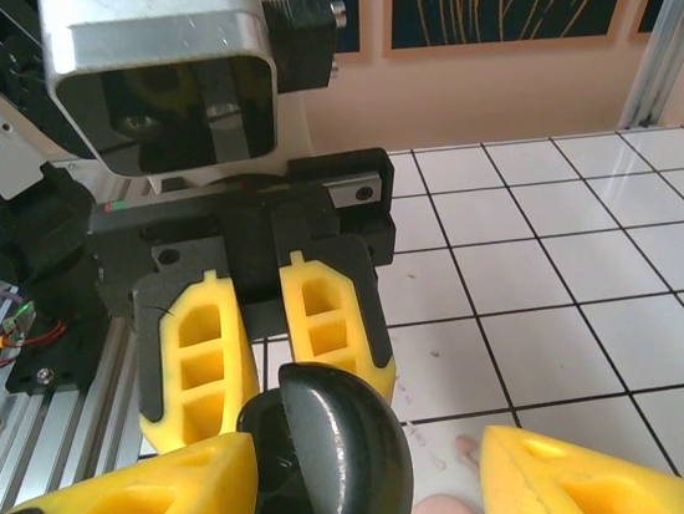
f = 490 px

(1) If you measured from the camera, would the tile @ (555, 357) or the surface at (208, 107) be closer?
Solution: the surface at (208, 107)
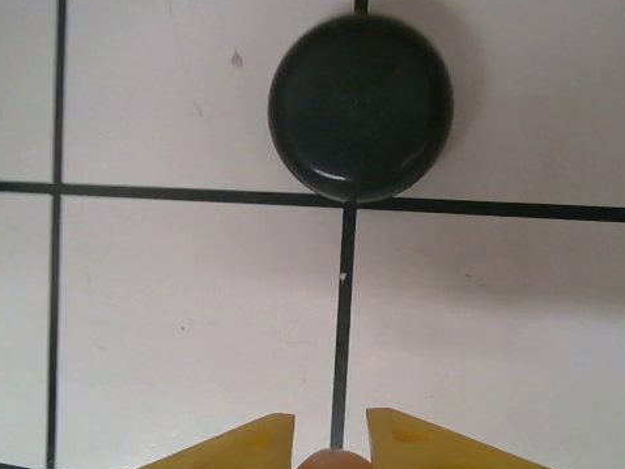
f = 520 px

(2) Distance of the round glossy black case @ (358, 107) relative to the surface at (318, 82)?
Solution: roughly 1.3 centimetres
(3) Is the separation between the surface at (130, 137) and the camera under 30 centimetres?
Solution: yep
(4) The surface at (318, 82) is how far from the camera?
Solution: roughly 13.5 centimetres
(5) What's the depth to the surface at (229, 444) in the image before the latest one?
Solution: roughly 8.2 centimetres
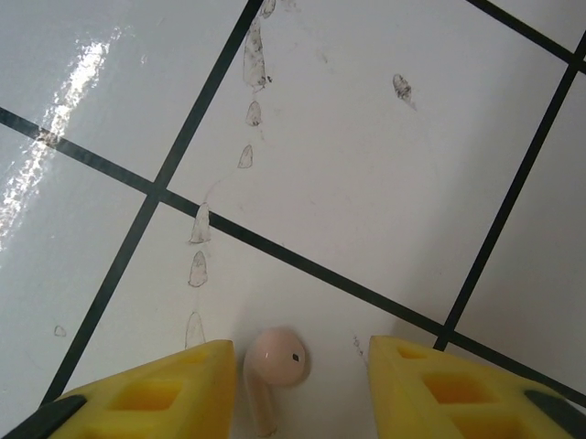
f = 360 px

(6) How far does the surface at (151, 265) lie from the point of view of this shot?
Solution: roughly 10.5 centimetres
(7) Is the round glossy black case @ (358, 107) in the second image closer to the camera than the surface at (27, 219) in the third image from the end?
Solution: yep
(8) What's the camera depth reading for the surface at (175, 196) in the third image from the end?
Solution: roughly 14.9 centimetres
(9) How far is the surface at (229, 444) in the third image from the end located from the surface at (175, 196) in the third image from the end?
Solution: roughly 8.9 centimetres
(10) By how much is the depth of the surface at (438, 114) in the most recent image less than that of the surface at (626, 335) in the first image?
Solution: 32.3 centimetres
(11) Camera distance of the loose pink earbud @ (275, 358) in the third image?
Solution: roughly 10.8 centimetres
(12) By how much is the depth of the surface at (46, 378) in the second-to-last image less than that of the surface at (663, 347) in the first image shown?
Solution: 24.9 centimetres
